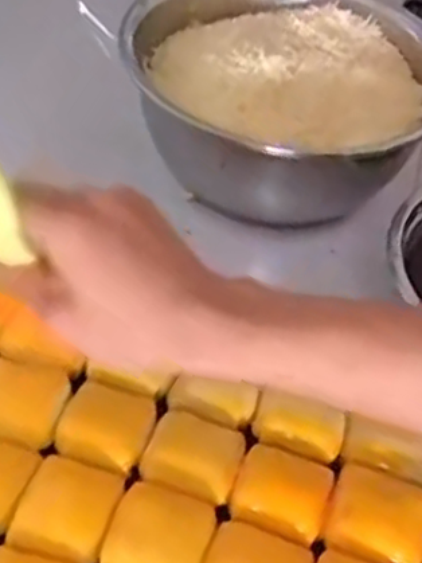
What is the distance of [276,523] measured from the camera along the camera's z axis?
447 millimetres

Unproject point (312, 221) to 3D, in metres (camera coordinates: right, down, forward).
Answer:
(0.075, -0.045, 0.619)

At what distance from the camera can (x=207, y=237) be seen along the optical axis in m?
0.606

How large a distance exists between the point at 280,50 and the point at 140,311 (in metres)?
0.322

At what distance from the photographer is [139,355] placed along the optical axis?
0.402 meters

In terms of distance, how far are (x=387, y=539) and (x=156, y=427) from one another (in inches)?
5.27

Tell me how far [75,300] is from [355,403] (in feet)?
0.453

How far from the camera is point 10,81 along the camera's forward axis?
89.7 centimetres

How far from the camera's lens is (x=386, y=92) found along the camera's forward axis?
628 millimetres

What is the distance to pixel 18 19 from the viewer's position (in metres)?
1.208

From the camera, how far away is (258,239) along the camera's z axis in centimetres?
61.3

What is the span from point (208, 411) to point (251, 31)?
32.1 centimetres

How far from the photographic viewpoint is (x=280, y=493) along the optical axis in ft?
1.497

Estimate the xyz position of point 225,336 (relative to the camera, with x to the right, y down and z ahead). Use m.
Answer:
(0.007, 0.025, 0.398)

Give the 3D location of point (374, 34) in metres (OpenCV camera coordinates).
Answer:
(0.135, -0.204, 0.671)

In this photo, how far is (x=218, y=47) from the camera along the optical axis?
2.071 feet

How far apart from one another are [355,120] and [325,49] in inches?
3.05
